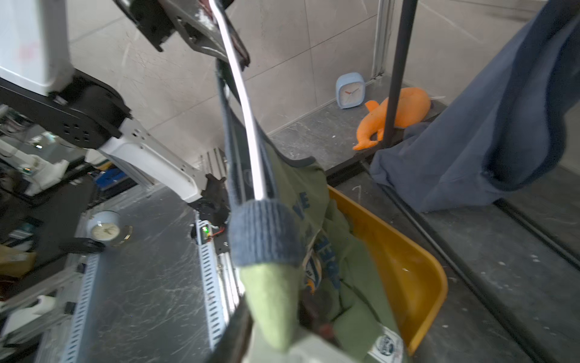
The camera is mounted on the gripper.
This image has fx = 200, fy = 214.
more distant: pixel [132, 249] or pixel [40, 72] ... pixel [132, 249]
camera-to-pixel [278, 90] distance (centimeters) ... 74.5
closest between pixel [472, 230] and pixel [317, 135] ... pixel [472, 230]
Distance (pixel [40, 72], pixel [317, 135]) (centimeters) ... 62.0
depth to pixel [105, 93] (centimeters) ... 32.3
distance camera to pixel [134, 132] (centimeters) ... 35.8
